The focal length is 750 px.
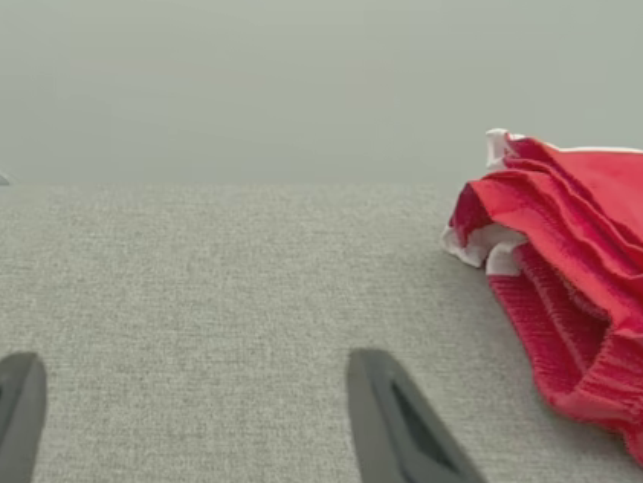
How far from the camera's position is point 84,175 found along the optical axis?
67.3cm

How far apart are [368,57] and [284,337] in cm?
44.5

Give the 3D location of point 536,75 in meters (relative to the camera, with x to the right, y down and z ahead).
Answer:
(0.176, -0.137, 0.696)

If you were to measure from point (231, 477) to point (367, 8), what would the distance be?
51.0cm

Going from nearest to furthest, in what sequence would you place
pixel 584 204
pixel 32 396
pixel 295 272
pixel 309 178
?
pixel 32 396
pixel 584 204
pixel 295 272
pixel 309 178

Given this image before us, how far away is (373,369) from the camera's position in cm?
10.2

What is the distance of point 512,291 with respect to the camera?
297 mm

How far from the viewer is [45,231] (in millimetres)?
318

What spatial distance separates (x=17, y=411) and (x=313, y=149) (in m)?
0.62

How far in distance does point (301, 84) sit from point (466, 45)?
13.7 cm

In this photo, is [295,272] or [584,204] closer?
[584,204]

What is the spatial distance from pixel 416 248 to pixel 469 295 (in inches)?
1.61

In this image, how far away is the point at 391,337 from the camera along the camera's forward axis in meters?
0.27

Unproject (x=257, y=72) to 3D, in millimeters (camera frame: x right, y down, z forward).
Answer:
(-56, -142, 654)

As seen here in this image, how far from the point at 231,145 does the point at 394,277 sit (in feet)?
1.32

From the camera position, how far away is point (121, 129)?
2.161ft

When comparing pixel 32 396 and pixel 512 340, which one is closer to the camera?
pixel 32 396

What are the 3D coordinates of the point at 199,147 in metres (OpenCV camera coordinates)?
(-0.110, -0.084, 0.677)

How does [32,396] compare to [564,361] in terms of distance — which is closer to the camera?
[32,396]

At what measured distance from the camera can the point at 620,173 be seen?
312 millimetres

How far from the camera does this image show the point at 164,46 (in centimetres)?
63.0

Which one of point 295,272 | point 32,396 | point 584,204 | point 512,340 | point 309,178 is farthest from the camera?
point 309,178

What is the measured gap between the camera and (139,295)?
0.28m
